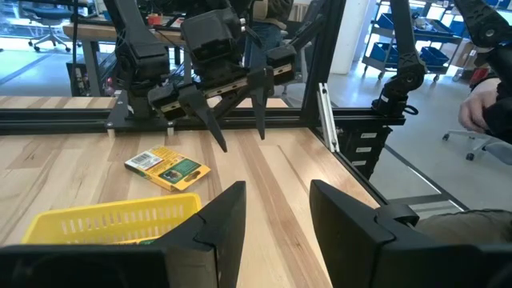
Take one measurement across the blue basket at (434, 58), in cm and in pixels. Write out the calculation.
Physical size ≈ 45.4 cm
Edges: (423, 47), (441, 65)
Size in pixels = sqrt((441 - 423)^2 + (65 - 47)^2) = 25 px
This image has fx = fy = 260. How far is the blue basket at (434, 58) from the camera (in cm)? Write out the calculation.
Distance = focal length * physical size / size in pixels = 260 * 45.4 / 25 = 472.2 cm
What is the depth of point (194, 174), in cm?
40.1
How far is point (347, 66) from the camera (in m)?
4.172
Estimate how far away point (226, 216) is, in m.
0.071
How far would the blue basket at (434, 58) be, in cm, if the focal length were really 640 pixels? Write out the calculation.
Distance = focal length * physical size / size in pixels = 640 * 45.4 / 25 = 1162.2 cm
